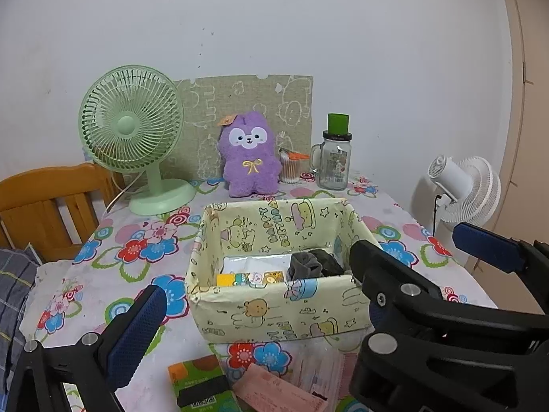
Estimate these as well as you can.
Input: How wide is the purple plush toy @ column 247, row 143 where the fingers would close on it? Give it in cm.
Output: 11.6 cm
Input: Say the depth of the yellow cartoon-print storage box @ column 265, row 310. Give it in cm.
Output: 20.4 cm
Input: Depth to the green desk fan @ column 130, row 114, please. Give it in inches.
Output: 14.1 in
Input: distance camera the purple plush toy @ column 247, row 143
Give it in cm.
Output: 54.9 cm
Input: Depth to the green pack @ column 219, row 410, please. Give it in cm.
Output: 15.9 cm
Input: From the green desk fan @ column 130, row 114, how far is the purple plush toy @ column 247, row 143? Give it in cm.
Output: 27.5 cm
